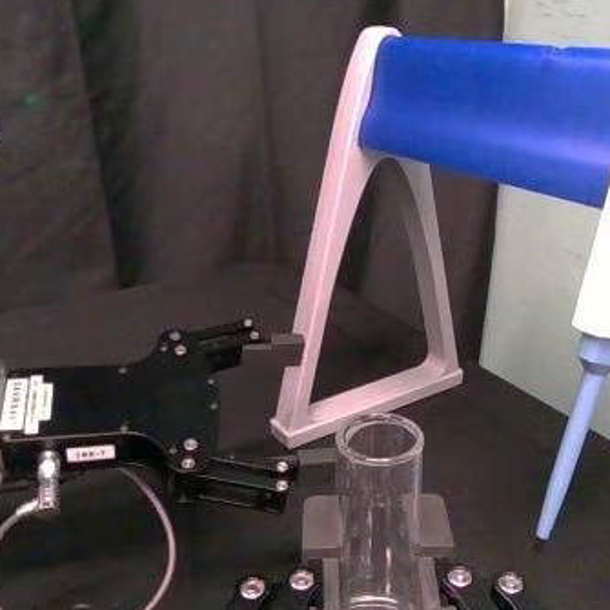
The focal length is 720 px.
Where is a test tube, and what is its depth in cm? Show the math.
Location: (381, 445)
Endpoints: (343, 538), (412, 538)
Size in pixels = 412 − 343 = 69 px
True size ≈ 1.4 cm
Depth = focal length × true size ÷ size in pixels = 720 × 1.4 ÷ 69 = 14.6 cm
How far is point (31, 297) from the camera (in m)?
0.746
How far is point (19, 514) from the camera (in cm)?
30.6
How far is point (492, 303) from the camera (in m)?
1.017
